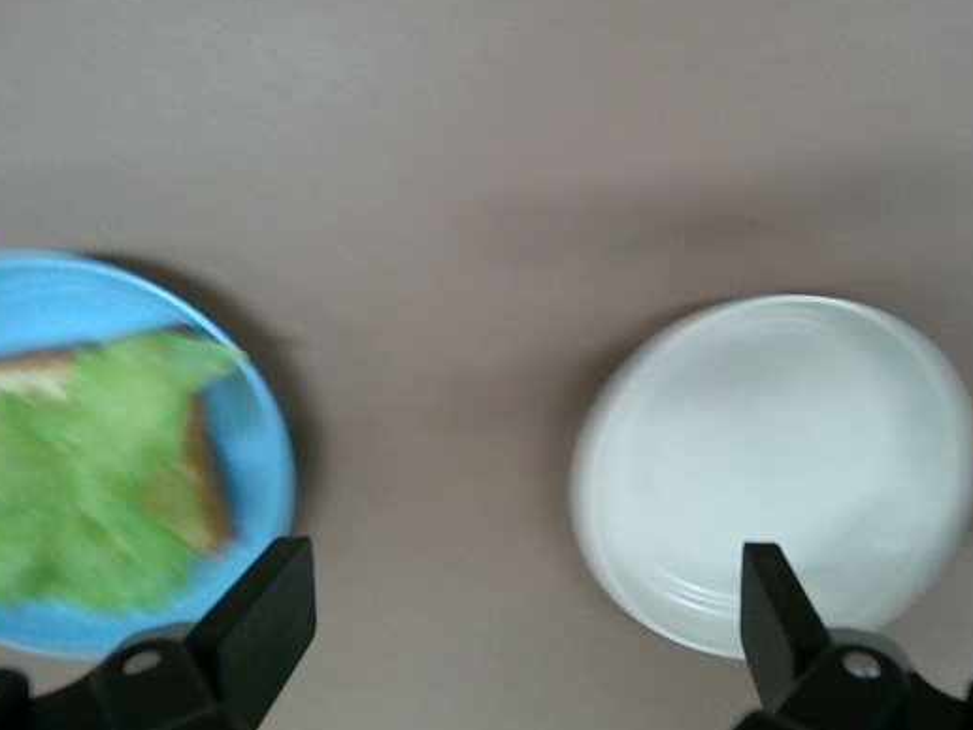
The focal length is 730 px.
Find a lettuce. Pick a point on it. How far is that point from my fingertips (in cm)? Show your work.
Where the fingertips would meet: at (535, 559), depth ~ 16.4 cm
Lettuce: at (65, 464), depth ~ 30.7 cm
Forward = object depth - fingertip depth = 30.7 - 16.4 = 14.3 cm
Right of the fingertips ~ -20.9 cm
Down from the fingertips ~ 1.3 cm
Total distance = sqrt(forward**2 + right**2 + down**2) = sqrt(14.3**2 + (-20.9)**2 + 1.3**2) = 25.4 cm
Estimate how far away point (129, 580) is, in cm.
32.1
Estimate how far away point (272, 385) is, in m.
0.349
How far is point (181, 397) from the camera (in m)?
0.318
